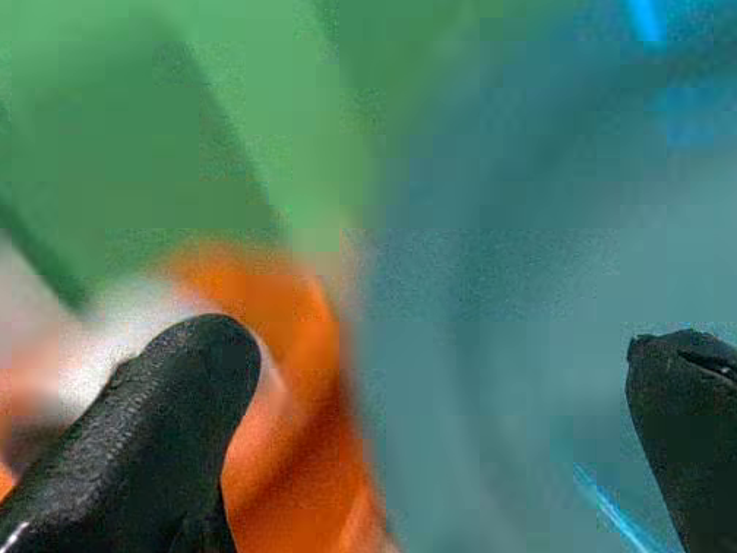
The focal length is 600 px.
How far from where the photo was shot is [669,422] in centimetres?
8.6

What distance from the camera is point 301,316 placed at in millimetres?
220

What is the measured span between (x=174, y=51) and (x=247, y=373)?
31.9 centimetres

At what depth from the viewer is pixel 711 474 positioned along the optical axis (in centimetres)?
7.5

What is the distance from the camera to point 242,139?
39.2cm

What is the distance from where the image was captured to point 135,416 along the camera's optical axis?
0.228 ft

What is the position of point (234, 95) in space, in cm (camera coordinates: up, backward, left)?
(11.2, -37.8, 8.3)

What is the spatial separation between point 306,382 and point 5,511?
0.133m

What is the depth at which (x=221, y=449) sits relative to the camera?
0.292 feet

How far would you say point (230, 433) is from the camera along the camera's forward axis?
94mm

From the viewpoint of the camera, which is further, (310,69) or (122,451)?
(310,69)

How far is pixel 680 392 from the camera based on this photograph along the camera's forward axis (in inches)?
3.27

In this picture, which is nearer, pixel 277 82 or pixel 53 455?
pixel 53 455

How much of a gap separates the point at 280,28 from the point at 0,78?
0.563 ft

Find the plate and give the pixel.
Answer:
(576, 283)

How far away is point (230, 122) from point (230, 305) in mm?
151

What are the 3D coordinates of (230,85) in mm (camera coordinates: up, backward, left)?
(117, -374, 85)
